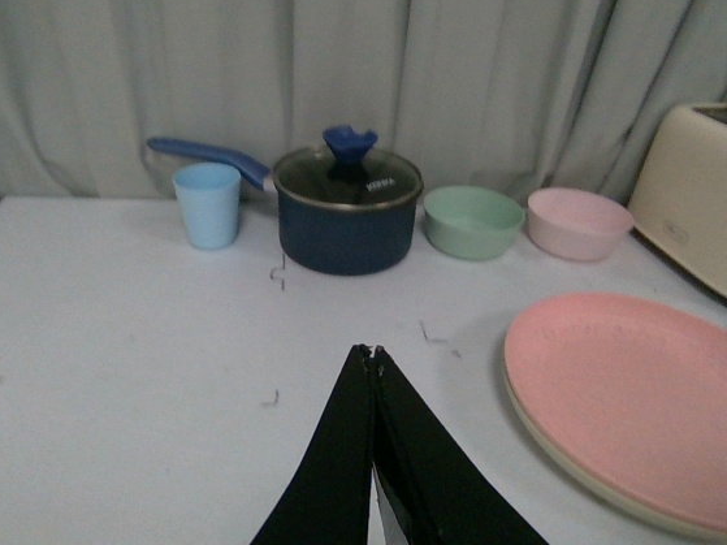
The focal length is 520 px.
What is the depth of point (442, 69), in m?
0.586
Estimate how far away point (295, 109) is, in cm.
61.7
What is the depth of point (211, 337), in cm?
49.1
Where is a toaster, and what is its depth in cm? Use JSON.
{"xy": [679, 199], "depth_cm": 58.8}
